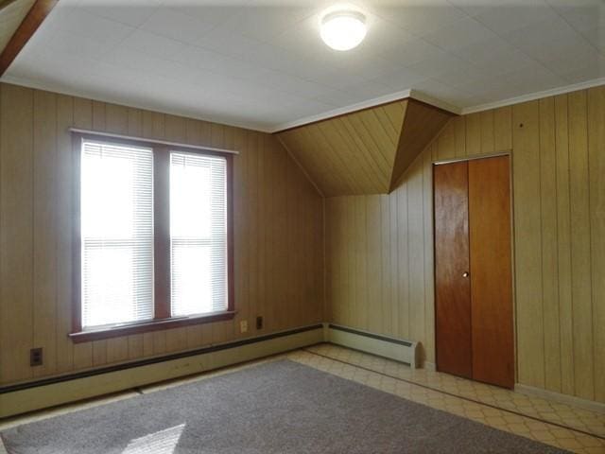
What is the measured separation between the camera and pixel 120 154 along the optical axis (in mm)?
3643

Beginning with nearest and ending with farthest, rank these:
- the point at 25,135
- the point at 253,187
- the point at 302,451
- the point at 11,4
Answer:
1. the point at 11,4
2. the point at 302,451
3. the point at 25,135
4. the point at 253,187

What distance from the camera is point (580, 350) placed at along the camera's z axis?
3234 millimetres

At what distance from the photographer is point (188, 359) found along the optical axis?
399cm

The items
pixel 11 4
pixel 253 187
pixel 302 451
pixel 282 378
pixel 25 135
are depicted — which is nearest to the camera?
pixel 11 4

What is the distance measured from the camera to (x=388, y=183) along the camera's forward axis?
4.35 meters

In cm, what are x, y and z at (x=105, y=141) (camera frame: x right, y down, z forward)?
(-160, -69, 356)

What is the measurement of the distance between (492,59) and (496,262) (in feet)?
5.53

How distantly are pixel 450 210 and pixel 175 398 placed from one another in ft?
9.25

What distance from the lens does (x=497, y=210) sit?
12.0 feet

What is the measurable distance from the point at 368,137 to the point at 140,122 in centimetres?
200

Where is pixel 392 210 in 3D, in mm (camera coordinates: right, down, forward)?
(919, -168, 4461)

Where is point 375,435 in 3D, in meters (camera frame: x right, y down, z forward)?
(0.47, 1.33, 2.79)

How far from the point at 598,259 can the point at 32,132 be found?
4.22 meters

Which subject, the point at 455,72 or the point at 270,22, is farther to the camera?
the point at 455,72

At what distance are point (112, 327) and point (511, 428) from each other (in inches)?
119

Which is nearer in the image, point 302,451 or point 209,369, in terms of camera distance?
point 302,451

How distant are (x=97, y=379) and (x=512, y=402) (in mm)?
3219

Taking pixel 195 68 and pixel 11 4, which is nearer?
pixel 11 4

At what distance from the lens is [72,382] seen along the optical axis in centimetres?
334

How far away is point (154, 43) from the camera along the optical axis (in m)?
2.55

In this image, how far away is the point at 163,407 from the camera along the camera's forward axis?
324cm

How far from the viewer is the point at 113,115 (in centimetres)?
361
